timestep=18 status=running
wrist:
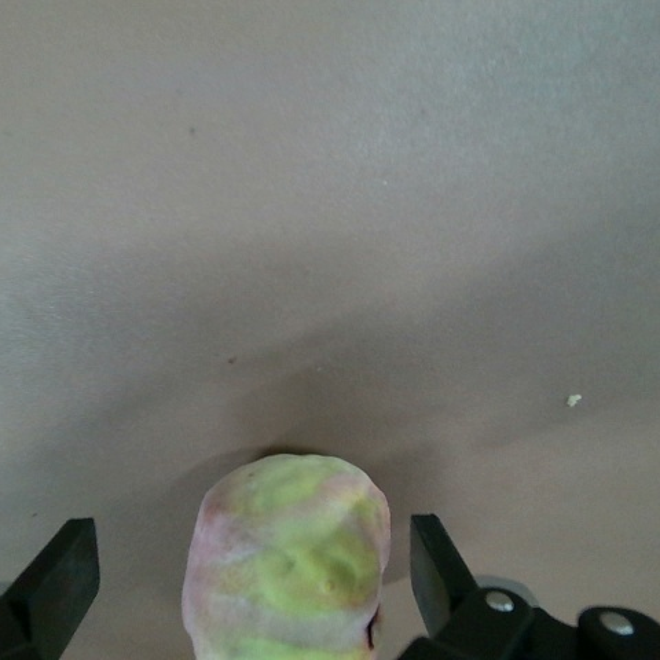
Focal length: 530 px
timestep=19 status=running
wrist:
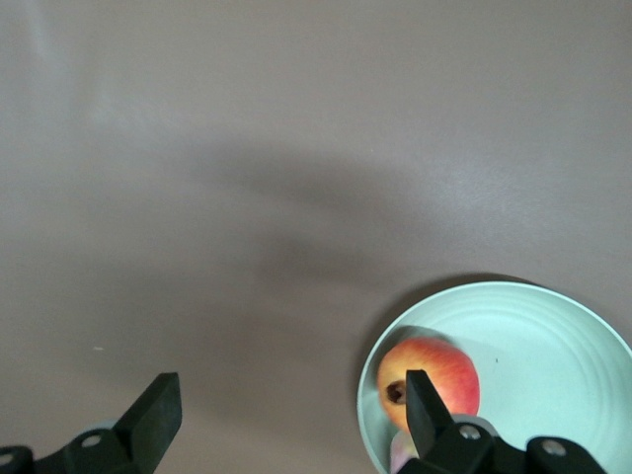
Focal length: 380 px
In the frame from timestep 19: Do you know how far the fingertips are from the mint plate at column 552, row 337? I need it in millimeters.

257 mm from the fingertips.

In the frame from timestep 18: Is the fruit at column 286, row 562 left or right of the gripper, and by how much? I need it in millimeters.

10 mm right, roughly.

